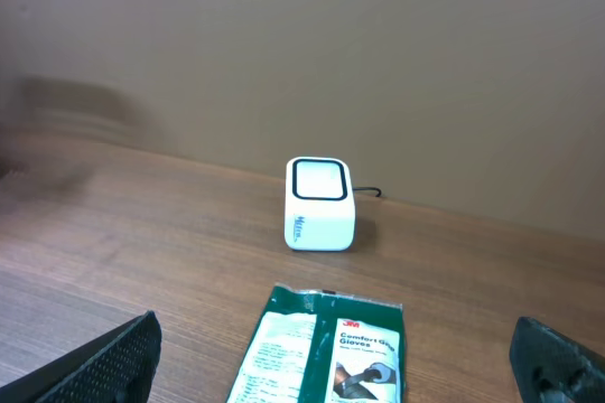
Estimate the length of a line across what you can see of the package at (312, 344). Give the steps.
Real size ~ 14.0 cm
Endpoints: (250, 344), (405, 344)
Size in the image = 405 - 250 = 155 px
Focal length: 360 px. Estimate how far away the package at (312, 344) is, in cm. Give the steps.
Depth = focal length * real size / size in the image = 360 * 14.0 / 155 = 32.5 cm
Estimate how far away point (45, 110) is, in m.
0.788
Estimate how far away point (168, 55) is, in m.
0.654
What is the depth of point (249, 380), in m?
0.283
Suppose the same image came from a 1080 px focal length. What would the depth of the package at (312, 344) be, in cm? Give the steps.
Depth = focal length * real size / size in the image = 1080 * 14.0 / 155 = 97.5 cm
